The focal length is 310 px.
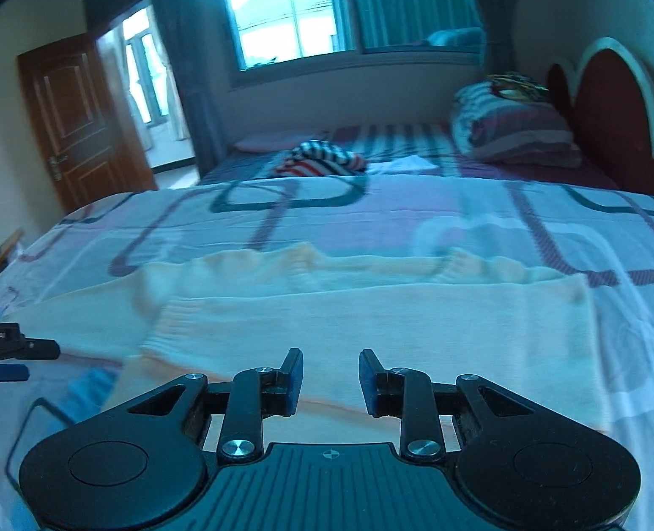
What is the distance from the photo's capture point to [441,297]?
0.24 m

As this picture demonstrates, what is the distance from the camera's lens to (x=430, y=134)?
1479 mm

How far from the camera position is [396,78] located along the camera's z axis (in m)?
1.58

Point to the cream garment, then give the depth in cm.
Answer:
(374, 327), 22.7 cm

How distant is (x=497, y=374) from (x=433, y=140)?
4.780 ft

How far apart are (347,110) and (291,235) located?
5.446 feet

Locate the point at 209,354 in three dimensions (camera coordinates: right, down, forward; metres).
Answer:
(-0.096, 0.071, 0.237)

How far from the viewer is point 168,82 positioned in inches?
124.74

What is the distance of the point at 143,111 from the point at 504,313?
4.83 m

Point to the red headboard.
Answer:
(606, 115)

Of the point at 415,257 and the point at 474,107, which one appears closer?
the point at 415,257

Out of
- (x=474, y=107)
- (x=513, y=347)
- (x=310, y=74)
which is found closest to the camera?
(x=513, y=347)

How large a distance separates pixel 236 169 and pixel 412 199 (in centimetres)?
130.9

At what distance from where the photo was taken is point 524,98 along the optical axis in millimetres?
999

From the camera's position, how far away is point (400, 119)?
5.624ft

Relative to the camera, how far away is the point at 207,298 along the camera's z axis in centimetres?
28.4

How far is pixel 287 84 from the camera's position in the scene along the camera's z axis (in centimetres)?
171.9

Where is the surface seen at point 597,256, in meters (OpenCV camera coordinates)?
(0.295, -0.015, 0.251)

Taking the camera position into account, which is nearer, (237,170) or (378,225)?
(378,225)
